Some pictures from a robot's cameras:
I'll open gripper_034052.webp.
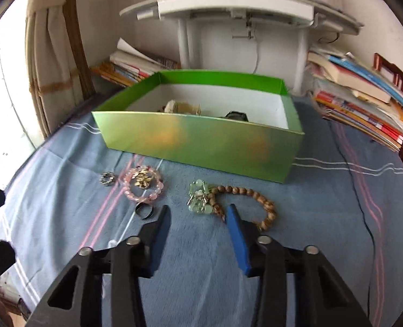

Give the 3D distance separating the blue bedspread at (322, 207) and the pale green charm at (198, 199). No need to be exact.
15 cm
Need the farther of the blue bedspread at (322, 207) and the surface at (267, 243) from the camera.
the blue bedspread at (322, 207)
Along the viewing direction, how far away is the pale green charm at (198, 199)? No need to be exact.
17 cm
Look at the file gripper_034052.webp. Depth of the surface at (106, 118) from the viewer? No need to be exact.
20 cm
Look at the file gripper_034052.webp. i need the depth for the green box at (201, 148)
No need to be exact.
18 cm
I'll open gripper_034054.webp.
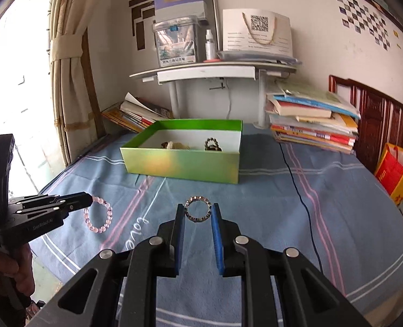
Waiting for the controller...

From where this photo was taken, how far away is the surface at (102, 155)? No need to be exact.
51 cm
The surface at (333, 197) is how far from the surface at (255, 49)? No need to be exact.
48 cm
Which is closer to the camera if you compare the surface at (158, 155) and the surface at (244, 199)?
the surface at (244, 199)
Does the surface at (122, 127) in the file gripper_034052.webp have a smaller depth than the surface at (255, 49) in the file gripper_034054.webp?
yes
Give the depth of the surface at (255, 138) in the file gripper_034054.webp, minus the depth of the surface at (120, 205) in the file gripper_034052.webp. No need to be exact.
33 cm
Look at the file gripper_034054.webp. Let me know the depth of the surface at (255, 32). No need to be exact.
39 cm
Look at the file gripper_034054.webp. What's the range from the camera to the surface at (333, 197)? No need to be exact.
26 cm
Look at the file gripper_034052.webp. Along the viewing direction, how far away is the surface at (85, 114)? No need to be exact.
38 cm
